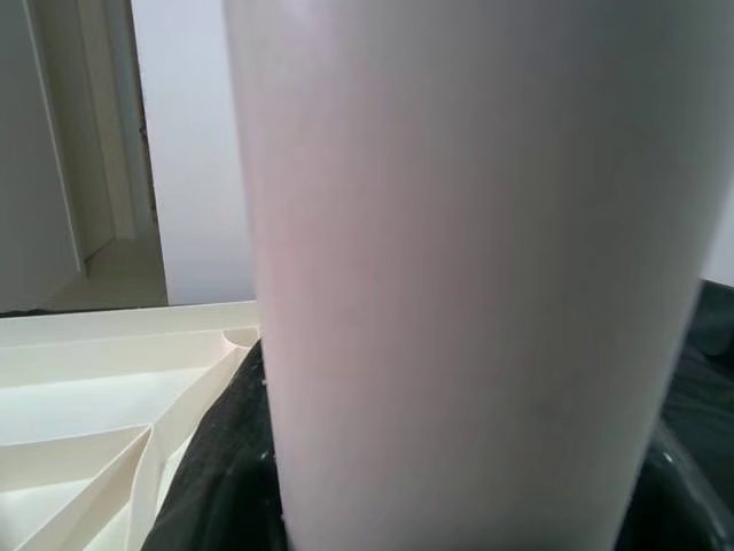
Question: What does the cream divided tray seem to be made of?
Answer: Probably plastic

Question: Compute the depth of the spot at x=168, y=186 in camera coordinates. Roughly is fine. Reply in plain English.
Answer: The camera's distance to the spot at x=168, y=186 comes out to 0.44 m.

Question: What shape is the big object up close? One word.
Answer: Cylindrical

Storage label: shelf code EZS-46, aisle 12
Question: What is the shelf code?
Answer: The shelf code is EZS-46.

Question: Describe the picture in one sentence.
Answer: A large, smooth, pale tapered object fills the middle of the view, with a cream divided tray and dark fabric-like material behind it and a doorway in the background.

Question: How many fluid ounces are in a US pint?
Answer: 16 fluid ounces

